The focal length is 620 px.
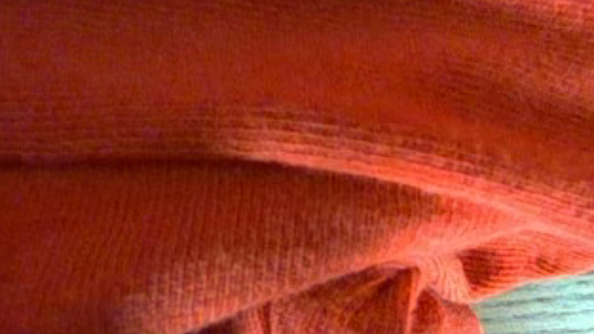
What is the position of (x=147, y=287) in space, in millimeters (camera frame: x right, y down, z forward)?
(-18, 15, 77)

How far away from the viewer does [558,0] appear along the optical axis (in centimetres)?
6.3

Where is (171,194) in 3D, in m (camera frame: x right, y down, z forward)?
(-0.015, 0.003, 0.077)

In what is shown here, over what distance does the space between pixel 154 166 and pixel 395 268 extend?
0.109 ft

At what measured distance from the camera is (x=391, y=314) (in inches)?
3.16

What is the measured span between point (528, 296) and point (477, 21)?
1.74 inches

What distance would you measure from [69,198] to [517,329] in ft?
0.219

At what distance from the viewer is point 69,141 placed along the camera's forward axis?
3.08 inches

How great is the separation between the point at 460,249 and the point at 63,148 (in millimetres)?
51

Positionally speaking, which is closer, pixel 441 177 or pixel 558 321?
pixel 441 177

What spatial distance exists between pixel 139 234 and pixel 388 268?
0.103 feet

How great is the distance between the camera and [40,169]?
8.2 cm

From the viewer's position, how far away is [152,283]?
0.251ft

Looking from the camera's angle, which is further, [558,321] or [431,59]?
[558,321]

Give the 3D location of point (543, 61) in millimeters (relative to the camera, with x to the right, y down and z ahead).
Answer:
(28, -12, 67)

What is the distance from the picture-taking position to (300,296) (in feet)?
0.269

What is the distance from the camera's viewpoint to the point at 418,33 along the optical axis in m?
0.068

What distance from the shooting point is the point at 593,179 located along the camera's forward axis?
6.8 cm

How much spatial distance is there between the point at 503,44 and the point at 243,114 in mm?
30

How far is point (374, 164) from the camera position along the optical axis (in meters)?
0.070
